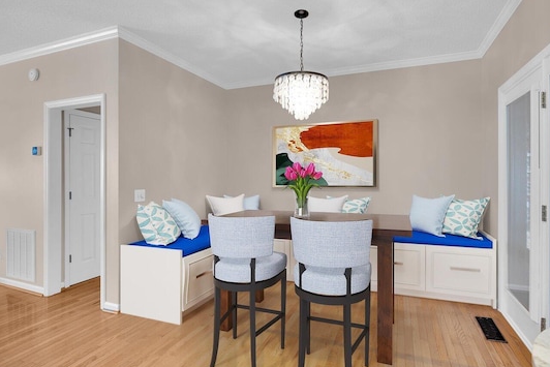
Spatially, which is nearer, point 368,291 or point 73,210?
point 368,291

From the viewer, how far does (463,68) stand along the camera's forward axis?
11.0ft

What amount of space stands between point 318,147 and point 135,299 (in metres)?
2.72

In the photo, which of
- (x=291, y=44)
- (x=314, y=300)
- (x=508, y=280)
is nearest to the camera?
(x=314, y=300)

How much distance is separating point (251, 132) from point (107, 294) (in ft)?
8.83

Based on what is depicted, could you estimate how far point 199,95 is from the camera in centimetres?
410

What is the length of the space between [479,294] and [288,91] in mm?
2697

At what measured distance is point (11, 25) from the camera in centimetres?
294

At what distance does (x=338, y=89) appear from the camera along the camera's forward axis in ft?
13.1

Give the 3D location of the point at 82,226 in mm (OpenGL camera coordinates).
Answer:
(-2347, -528, -3886)

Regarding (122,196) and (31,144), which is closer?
(122,196)

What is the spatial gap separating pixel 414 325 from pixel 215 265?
1793 millimetres

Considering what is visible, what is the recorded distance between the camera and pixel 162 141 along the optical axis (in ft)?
11.5

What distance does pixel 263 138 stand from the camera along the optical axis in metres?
4.48

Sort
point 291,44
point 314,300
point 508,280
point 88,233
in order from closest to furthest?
point 314,300 → point 508,280 → point 291,44 → point 88,233

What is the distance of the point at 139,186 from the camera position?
3.20 metres

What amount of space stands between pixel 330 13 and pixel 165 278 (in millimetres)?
2753

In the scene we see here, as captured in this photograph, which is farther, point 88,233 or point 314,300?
point 88,233

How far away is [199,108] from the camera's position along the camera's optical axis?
410cm

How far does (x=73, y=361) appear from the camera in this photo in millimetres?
2213

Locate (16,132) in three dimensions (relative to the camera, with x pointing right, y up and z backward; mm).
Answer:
(-2935, 583, -3644)

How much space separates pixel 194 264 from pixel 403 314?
201 cm

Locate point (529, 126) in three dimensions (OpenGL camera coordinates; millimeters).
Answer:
(1909, 426, -2114)
